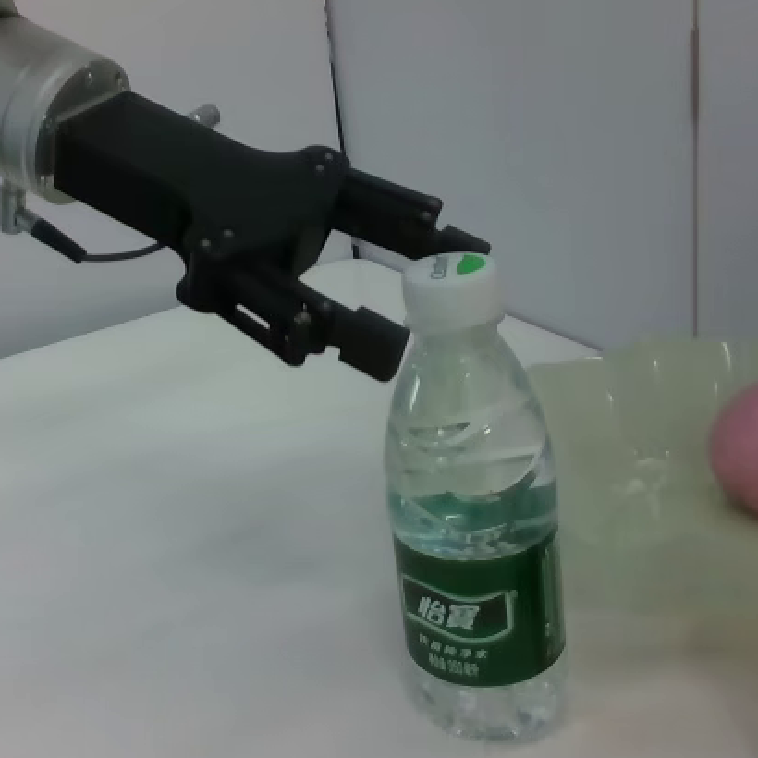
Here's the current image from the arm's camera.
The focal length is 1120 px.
(1) What's the grasp width for the white cap?
Solution: about 0.030 m
(2) Determine whether the bottle is narrower than 0.13 m.
Solution: yes
(3) distance from camera to the bottle?
Solution: about 0.376 m
(4) Could you tell me how long the bottle is in the real world?
Solution: about 0.181 m
